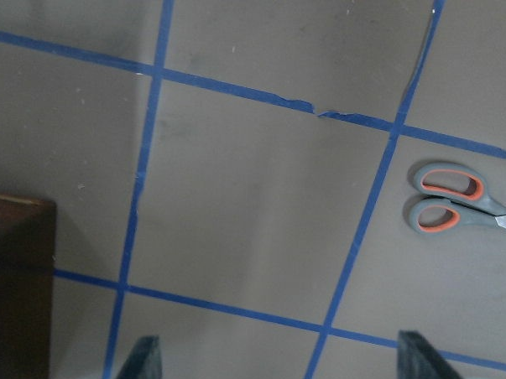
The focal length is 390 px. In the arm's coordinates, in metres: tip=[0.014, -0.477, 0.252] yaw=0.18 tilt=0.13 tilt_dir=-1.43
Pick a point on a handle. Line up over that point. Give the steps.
Handle: at (477, 199)
Where the gripper would land: (261, 203)
Gap right in the picture: about 0.217 m
Gap up in the picture: about 0.001 m
Picture right, in the arm's axes = (cos(yaw), sin(yaw)) = (cos(0.18), sin(0.18)) = (0.984, 0.179)
Picture up, in the arm's axes = (-sin(yaw), cos(yaw)) = (-0.179, 0.984)
Move = gap right * picture right + gap up * picture up = 0.217 * (0.984, 0.179) + 0.001 * (-0.179, 0.984) = (0.213, 0.040) m
Goal = tip + move = (0.014, -0.477) + (0.213, 0.040) = (0.227, -0.437) m
Length of the move = sqrt(0.213^2 + 0.040^2) = 0.217 m
Lined up to begin with (within 0.02 m)? 0.217 >= 0.02, so no
